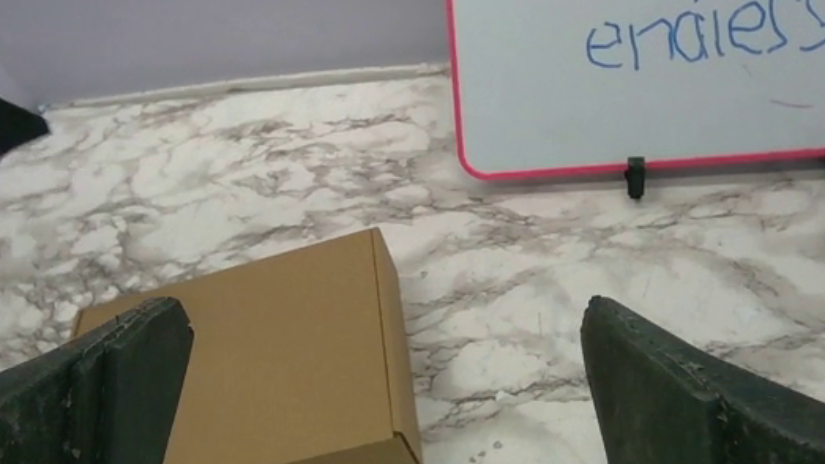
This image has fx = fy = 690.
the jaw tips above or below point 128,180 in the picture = Below
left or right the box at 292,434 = Left
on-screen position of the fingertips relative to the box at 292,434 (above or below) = Above
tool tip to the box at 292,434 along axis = 92 millimetres
